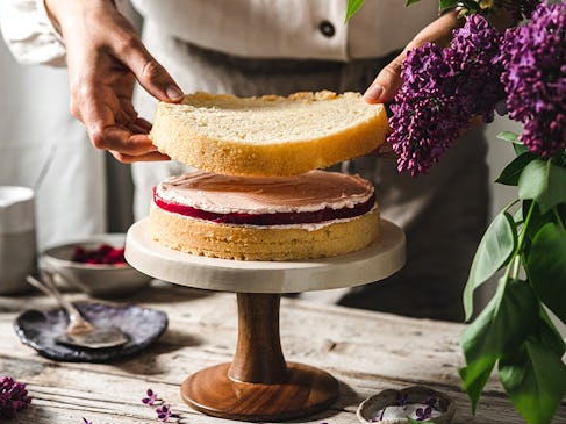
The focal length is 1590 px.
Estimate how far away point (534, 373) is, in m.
1.233
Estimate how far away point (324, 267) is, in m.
1.379
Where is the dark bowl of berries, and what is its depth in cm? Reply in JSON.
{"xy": [94, 266], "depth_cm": 176.4}
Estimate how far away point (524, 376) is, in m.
1.236
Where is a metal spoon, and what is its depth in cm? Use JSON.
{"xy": [78, 322], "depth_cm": 164.4}
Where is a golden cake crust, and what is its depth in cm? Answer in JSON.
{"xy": [269, 148], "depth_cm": 137.5}
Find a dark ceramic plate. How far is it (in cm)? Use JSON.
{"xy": [98, 315], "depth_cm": 169.3}
